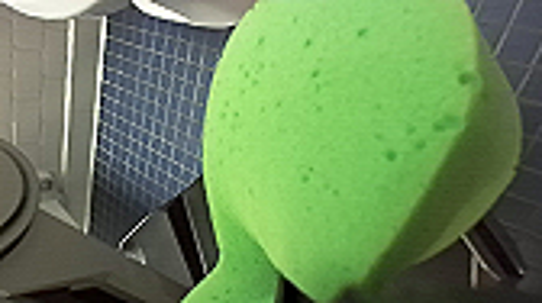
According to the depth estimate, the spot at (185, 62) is 80.9 cm from the camera.
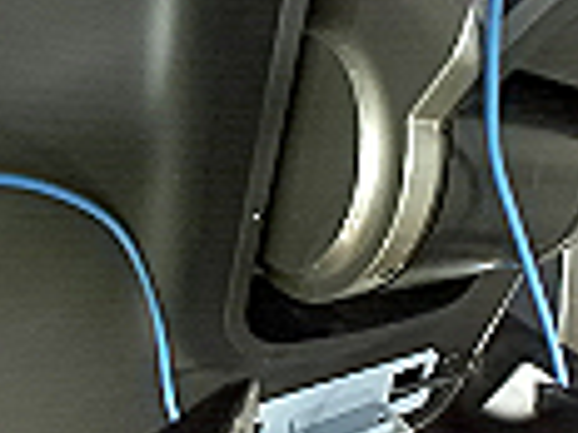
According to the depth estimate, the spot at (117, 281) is 19.3 cm from the camera.
